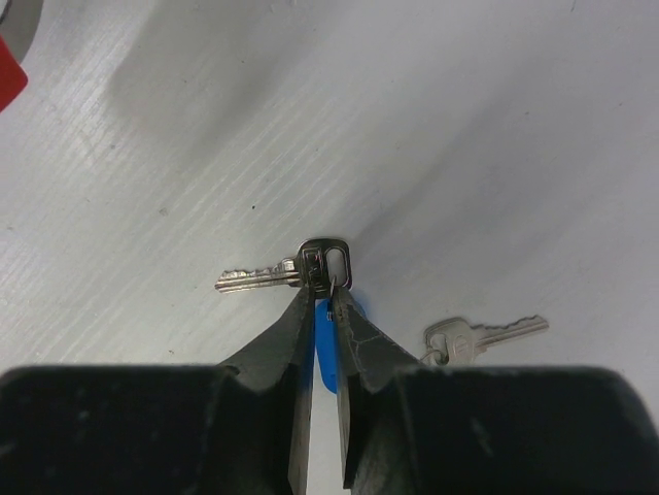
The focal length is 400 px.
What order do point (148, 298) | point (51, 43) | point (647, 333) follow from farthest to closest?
1. point (647, 333)
2. point (148, 298)
3. point (51, 43)

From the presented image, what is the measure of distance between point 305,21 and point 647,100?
4.78 inches

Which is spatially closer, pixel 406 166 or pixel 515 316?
pixel 406 166

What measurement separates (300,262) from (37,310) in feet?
0.339

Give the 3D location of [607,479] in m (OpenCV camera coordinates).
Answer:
(0.020, 0.016, 0.028)

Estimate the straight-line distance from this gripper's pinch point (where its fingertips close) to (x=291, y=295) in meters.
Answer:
0.015

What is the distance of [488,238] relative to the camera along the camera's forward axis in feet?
0.506

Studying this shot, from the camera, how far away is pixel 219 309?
158 mm

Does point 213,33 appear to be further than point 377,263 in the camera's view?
No

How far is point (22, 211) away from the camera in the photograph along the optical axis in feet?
0.458

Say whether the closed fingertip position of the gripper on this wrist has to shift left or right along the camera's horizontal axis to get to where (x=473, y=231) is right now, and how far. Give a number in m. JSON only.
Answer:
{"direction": "right", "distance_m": 0.056}

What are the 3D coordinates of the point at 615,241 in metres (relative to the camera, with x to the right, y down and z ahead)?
(0.113, -0.003, 0.158)

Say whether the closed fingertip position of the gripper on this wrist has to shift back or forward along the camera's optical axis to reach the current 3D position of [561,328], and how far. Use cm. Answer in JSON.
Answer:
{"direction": "forward", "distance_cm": 2.1}

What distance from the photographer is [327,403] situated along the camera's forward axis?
0.177m

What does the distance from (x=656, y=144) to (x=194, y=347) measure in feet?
0.629

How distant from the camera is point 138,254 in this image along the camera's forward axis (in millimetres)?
148

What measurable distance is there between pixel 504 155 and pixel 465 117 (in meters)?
0.020

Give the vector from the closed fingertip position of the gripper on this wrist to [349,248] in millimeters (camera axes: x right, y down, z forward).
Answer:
(9, -17, 2)

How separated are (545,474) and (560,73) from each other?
0.145 metres

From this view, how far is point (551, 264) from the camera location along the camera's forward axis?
16.0cm

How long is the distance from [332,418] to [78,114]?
15.4 centimetres

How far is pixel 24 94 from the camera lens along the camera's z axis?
0.127m

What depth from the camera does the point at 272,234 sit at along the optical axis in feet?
0.486

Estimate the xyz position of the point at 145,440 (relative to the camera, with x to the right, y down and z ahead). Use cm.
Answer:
(-1.4, 1.4, 3.0)

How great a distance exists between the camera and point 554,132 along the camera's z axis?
0.464 feet

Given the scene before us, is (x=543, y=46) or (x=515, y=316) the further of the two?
(x=515, y=316)

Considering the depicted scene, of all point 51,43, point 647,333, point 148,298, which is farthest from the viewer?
point 647,333
